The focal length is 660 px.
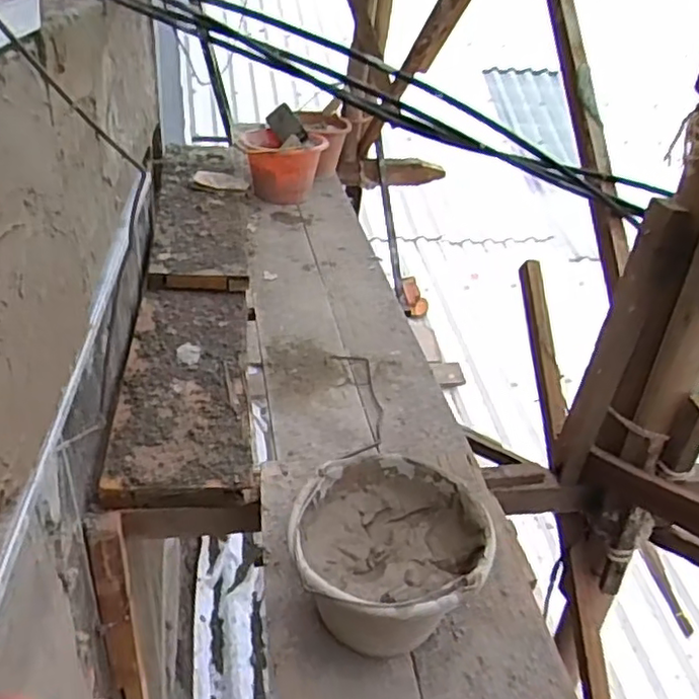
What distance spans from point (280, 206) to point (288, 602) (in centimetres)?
151.9

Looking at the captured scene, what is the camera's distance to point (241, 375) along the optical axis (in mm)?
1398

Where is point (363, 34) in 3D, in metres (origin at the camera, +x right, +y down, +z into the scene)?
(0.048, -1.115, 2.340)

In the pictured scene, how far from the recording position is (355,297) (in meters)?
1.761

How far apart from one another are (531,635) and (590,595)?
46.4 centimetres

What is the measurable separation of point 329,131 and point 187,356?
4.200 ft

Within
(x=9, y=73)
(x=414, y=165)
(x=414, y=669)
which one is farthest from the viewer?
(x=414, y=165)

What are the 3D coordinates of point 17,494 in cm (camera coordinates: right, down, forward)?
(-32.2, 14.1, 64.0)

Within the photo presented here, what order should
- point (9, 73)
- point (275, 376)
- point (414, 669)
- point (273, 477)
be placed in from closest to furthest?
1. point (9, 73)
2. point (414, 669)
3. point (273, 477)
4. point (275, 376)

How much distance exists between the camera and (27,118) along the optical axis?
2.276 feet

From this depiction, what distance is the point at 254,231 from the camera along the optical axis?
6.475 feet

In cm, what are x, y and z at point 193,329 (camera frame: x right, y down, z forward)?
(-35.8, -4.5, 152.1)

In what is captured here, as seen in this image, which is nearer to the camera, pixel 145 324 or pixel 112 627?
pixel 112 627

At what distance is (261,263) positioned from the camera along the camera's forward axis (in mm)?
1840

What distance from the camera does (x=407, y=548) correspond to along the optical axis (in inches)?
34.34

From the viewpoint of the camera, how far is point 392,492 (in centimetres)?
92.3

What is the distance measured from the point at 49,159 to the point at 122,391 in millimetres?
616

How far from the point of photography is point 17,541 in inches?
24.53

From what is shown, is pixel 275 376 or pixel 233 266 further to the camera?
pixel 233 266

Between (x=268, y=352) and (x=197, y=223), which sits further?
(x=197, y=223)

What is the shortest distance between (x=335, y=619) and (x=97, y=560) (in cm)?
47.5

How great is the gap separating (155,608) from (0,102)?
173.5cm

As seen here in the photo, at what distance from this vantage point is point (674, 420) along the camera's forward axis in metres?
1.088
